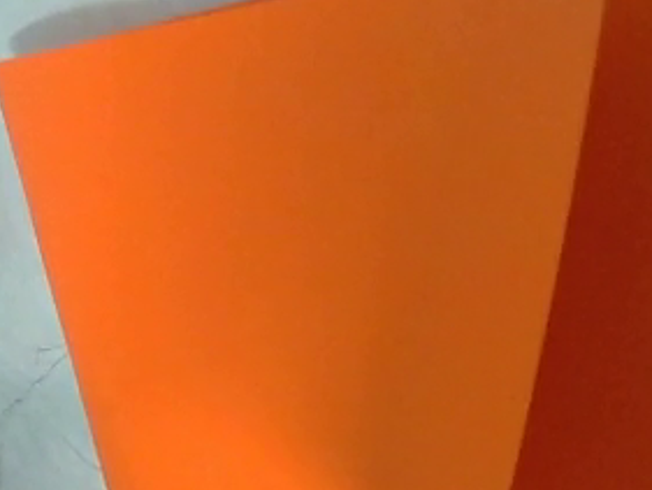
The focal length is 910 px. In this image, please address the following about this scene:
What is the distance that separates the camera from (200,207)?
0.363ft

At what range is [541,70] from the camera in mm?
80

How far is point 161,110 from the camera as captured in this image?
112mm

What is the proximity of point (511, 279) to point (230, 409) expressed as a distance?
0.05m

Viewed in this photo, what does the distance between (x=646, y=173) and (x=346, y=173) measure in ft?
0.10

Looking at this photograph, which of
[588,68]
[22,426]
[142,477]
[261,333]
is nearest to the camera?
[588,68]

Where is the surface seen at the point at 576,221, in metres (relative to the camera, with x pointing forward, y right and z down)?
(0.084, 0.022, -0.002)

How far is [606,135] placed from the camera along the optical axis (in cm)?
8.0

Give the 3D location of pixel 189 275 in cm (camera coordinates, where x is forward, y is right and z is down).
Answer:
(11.5, -1.7, 0.4)

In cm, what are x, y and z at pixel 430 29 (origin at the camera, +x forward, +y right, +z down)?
(8.6, 0.9, -1.9)

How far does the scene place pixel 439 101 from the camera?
8.6 centimetres

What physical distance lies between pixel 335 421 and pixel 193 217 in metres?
0.03

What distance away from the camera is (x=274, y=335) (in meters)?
0.11

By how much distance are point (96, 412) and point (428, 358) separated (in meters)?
0.07

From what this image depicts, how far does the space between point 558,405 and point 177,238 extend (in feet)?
0.17

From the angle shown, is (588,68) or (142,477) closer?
(588,68)

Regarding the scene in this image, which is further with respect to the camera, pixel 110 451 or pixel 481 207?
pixel 110 451

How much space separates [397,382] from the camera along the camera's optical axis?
0.10 meters

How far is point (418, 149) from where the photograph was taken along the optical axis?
3.49 inches

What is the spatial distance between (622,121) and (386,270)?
0.088ft

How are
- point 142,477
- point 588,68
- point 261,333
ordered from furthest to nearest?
point 142,477
point 261,333
point 588,68

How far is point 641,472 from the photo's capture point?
8.5 centimetres

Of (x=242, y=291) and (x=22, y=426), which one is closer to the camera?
(x=242, y=291)
